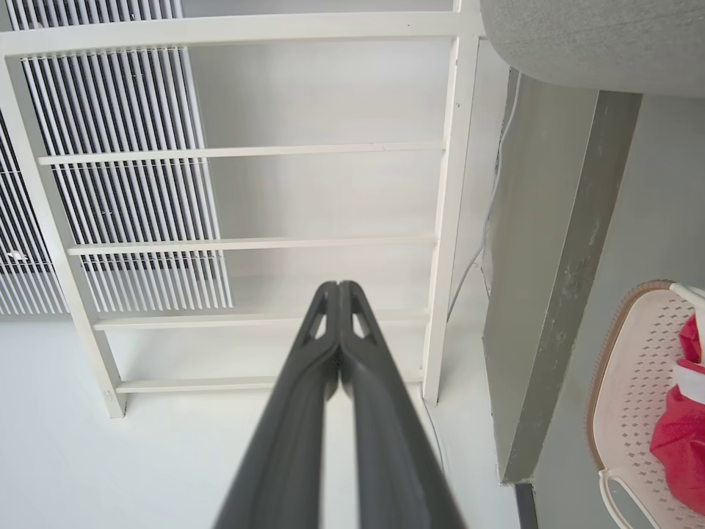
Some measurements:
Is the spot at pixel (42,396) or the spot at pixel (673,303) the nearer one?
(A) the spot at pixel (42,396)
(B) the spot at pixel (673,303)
(B)
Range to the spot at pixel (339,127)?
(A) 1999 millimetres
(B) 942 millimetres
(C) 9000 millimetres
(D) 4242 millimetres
(B)
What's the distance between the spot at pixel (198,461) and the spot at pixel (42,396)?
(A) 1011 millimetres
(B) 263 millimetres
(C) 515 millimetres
(C)
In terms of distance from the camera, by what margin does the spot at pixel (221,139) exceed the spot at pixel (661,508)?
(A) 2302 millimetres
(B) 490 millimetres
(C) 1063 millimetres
(B)
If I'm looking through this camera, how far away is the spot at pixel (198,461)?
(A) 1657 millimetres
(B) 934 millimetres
(B)
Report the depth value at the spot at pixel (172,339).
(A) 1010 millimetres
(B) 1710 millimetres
(A)
